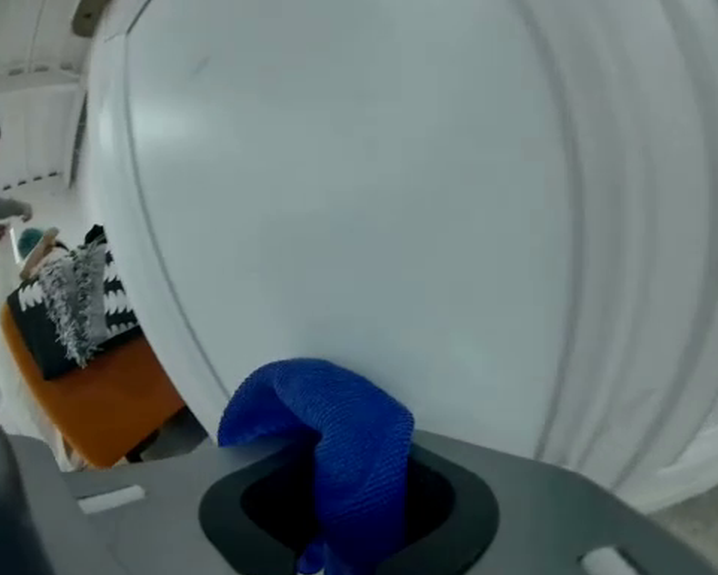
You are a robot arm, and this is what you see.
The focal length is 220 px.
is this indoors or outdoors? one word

indoors

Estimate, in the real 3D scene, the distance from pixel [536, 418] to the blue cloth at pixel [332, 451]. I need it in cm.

8.0 cm

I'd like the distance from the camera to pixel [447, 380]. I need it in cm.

7.4 cm

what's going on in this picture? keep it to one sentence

a gripper is holding a blue cloth up against a smooth white panel, with an orange piece of furniture covered in black and white patterned fabric off to the left.

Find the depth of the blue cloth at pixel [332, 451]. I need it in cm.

6.5 cm

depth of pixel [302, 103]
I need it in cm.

5.9 cm

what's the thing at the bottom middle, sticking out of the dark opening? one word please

cloth

